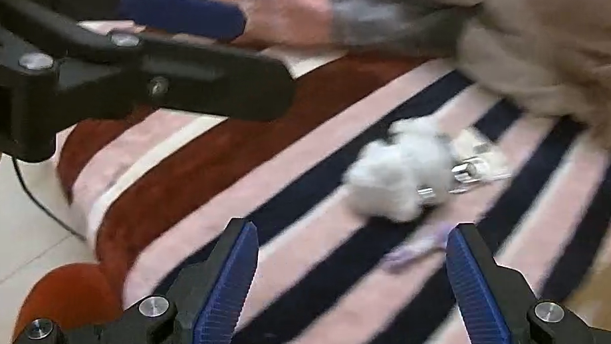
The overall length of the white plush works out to 9.1 cm.
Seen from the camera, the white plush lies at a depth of 29.6 cm.
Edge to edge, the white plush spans 6.4 cm.
